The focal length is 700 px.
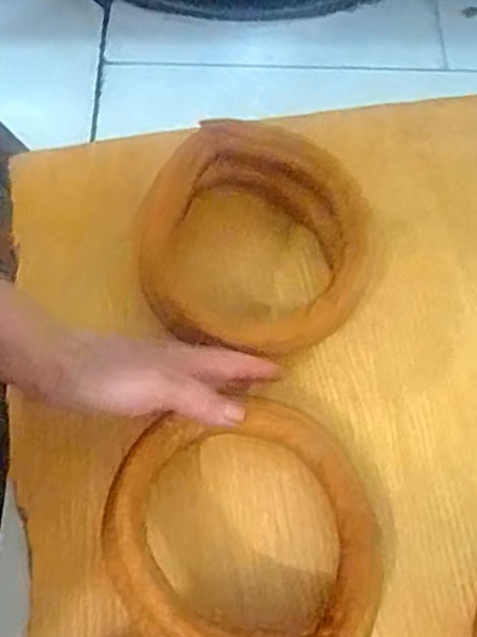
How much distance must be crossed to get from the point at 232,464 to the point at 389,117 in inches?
13.30

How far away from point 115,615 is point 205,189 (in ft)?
1.016

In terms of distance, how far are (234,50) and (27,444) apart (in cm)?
38.8

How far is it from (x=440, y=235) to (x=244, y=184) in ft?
0.535

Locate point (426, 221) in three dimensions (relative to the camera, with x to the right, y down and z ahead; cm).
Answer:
(15.1, -7.8, 56.3)

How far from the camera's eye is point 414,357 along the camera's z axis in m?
0.527

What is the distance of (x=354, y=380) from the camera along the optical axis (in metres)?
0.516

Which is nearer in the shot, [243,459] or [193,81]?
[243,459]

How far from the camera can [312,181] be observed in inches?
19.98

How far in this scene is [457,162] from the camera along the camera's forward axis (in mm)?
593

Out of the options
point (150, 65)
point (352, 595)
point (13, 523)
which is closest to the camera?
point (352, 595)

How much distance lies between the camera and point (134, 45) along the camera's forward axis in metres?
0.633

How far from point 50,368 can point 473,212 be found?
37.6 cm

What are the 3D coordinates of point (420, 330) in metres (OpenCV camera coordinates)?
(0.137, 0.009, 0.534)

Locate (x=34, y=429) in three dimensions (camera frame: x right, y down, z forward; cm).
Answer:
(-14.3, 7.7, 48.4)

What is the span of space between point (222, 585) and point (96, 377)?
0.607 ft

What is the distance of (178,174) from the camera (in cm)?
54.7

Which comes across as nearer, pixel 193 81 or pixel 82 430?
pixel 82 430

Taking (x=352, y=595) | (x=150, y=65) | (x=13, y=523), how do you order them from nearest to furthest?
1. (x=352, y=595)
2. (x=13, y=523)
3. (x=150, y=65)

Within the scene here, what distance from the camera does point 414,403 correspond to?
514 millimetres

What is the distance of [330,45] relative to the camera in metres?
0.641

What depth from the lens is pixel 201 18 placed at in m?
0.644
